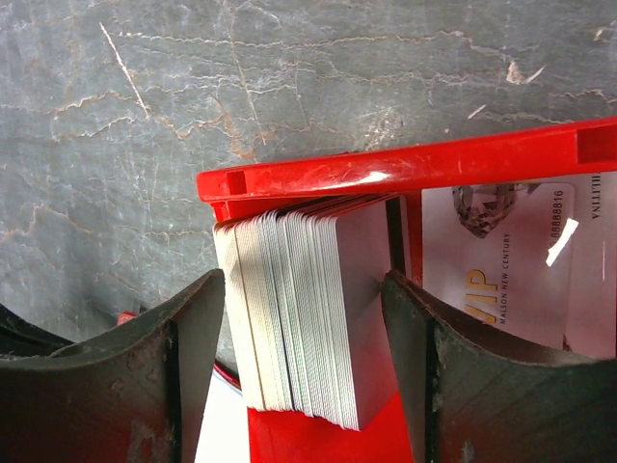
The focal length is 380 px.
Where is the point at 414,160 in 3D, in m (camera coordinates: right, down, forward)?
(0.025, -0.017, 0.088)

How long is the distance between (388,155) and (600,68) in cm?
9.8

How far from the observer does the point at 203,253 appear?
24.1 cm

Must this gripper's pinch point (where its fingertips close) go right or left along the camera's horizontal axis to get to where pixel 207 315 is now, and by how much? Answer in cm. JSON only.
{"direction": "left", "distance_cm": 3.0}

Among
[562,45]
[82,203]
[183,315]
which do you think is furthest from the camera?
[82,203]

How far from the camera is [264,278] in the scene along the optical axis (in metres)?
0.15

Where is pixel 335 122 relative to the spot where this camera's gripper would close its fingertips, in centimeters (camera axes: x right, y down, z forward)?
(1.5, -7.0, 2.9)

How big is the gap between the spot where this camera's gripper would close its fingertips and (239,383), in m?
0.14

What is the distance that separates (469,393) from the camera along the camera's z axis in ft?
0.23

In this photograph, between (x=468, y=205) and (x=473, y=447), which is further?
(x=468, y=205)

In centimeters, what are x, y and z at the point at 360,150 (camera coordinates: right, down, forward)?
(2.5, -3.8, 17.7)

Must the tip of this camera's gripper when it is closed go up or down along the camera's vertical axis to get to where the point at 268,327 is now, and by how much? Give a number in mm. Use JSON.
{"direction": "down", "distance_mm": 20}

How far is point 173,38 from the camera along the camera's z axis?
213 millimetres

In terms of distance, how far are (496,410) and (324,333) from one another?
0.08 metres

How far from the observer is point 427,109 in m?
0.16

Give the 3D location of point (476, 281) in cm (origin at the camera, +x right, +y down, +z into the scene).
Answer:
(7.0, 2.0, 15.6)

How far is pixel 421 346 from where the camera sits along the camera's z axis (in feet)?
0.32

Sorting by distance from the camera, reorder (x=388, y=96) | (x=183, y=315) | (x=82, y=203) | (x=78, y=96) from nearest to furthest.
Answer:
(x=183, y=315) → (x=388, y=96) → (x=78, y=96) → (x=82, y=203)

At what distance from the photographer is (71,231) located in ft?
1.01

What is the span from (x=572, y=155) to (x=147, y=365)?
0.09 metres

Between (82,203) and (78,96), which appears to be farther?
(82,203)

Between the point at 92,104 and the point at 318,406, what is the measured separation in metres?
0.25

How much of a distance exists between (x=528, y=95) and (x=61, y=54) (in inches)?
11.55

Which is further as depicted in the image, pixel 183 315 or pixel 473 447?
pixel 183 315

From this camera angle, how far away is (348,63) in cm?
16.9

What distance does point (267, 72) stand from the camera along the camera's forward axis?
19.0 centimetres

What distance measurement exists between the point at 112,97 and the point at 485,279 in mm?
248
